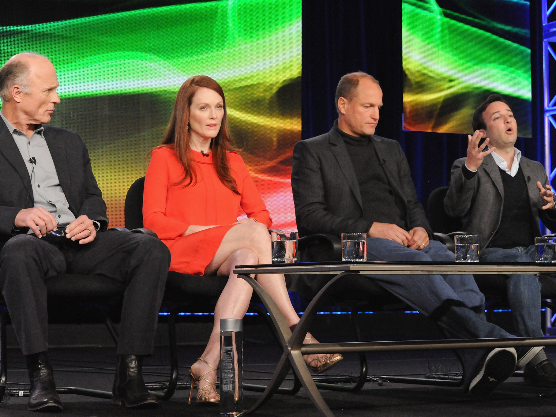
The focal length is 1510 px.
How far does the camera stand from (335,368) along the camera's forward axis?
25.7 ft

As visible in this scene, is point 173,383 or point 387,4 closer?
point 173,383

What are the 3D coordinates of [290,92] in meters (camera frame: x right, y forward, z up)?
(0.09, 10.84, 0.83)

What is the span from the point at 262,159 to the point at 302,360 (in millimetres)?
6347

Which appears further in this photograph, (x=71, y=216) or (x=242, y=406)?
(x=71, y=216)

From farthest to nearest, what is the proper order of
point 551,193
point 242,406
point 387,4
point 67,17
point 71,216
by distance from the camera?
point 387,4
point 67,17
point 551,193
point 71,216
point 242,406

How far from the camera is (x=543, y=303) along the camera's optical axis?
6639mm

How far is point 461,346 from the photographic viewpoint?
448 centimetres

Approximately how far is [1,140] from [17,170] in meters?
0.13

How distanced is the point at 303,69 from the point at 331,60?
0.30 m

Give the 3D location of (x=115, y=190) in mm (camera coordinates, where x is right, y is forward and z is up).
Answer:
(-1033, 9603, 116)

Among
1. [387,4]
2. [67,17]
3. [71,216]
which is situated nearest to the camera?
[71,216]

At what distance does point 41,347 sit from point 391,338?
6.70 m

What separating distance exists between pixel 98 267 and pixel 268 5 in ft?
19.3

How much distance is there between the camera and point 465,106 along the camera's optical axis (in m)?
11.6

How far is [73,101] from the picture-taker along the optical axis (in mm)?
9384

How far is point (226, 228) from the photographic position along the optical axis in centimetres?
536

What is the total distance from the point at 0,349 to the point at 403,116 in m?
6.67

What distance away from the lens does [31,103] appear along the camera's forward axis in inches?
214

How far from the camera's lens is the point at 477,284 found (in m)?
6.12

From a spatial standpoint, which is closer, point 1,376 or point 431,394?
point 1,376

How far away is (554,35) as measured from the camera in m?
11.0

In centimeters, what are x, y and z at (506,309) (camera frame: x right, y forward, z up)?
(181, 1197, -81)
